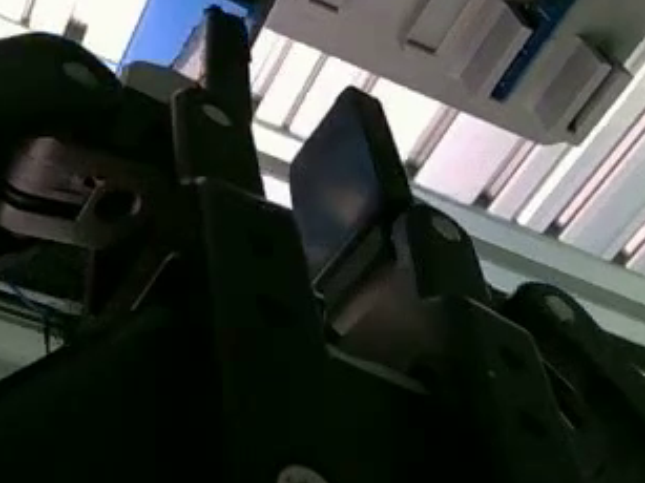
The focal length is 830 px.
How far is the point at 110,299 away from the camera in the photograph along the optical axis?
0.103 meters

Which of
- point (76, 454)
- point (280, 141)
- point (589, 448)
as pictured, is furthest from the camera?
point (280, 141)

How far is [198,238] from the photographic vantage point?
0.087 meters

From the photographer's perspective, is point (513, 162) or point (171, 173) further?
point (513, 162)

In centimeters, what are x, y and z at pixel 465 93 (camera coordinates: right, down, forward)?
(5.8, -6.1, 34.3)

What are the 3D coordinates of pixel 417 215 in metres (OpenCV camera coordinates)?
(0.014, -0.004, 0.124)

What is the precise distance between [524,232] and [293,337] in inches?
13.05

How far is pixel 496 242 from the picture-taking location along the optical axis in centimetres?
40.2

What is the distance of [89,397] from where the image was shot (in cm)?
7.2

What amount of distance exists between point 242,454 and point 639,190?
1.173 ft

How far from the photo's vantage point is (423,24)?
1.038 feet

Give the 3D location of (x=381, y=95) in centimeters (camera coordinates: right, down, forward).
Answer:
(2.4, -6.1, 34.9)

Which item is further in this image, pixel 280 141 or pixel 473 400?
pixel 280 141

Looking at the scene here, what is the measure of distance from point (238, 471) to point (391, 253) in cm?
5.9

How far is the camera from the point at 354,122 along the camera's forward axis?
0.456 feet

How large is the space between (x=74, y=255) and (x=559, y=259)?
33.4 centimetres

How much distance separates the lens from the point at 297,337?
8.2 cm

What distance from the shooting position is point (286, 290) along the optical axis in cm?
8.7

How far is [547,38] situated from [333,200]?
0.201m

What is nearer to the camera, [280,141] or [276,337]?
[276,337]

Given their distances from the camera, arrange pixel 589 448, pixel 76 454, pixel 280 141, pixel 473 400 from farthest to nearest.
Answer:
pixel 280 141 → pixel 589 448 → pixel 473 400 → pixel 76 454

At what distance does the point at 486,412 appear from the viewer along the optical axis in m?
0.087
